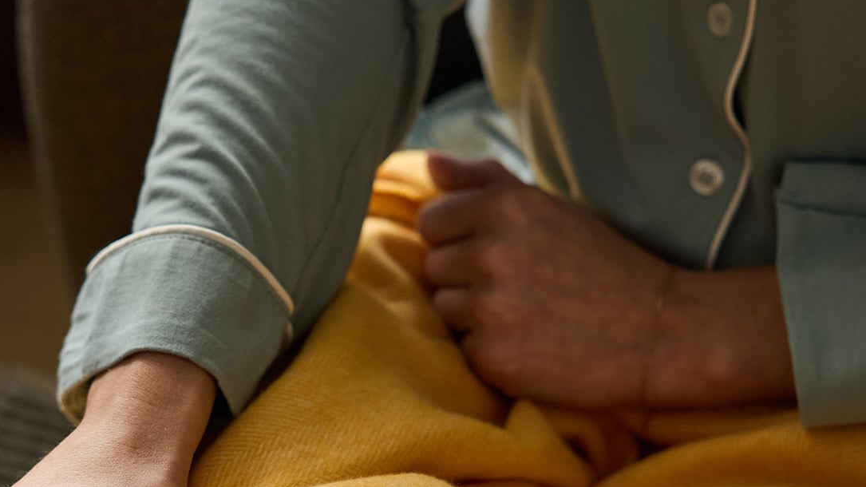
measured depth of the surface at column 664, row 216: 1.115m
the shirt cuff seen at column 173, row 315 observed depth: 1.015m
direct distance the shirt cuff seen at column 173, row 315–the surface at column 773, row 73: 0.272m
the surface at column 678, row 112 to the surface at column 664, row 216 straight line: 0.054m
